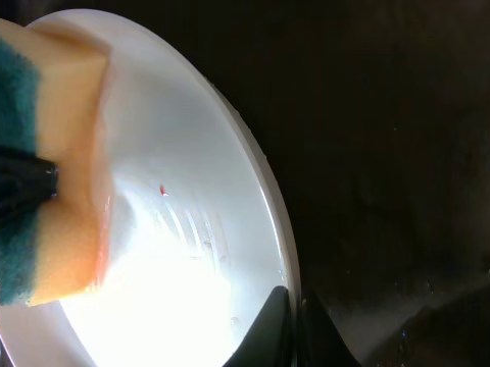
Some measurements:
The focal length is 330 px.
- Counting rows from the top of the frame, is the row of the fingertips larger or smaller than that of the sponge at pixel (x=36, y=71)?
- Larger
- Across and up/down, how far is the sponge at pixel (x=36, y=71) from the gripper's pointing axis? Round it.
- 9 cm to the left; 6 cm up
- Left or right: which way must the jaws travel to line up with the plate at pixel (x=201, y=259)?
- Left
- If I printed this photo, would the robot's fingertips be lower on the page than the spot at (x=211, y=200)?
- Yes
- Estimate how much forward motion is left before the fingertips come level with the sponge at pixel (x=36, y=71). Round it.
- Roughly 4 cm
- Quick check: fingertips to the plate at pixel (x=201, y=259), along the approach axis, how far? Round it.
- Roughly 3 cm
